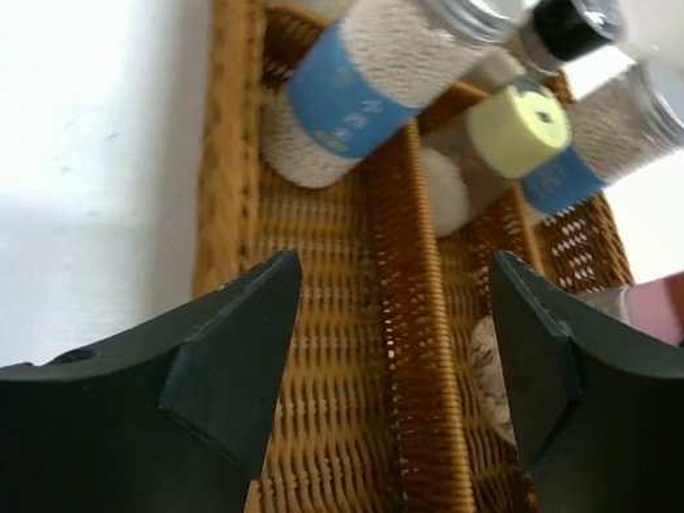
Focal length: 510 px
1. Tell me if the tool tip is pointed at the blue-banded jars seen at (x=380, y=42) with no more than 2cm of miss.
Yep
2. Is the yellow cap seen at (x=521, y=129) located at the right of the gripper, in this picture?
Yep
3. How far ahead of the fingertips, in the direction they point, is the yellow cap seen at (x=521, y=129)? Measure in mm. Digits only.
114
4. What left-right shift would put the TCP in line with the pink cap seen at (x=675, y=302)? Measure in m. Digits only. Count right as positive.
0.106
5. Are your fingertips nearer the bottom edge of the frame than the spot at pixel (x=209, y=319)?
Nope
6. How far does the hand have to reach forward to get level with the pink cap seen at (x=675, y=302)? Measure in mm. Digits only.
12
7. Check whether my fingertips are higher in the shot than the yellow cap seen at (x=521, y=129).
Nope
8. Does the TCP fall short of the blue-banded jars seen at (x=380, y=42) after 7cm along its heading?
Yep
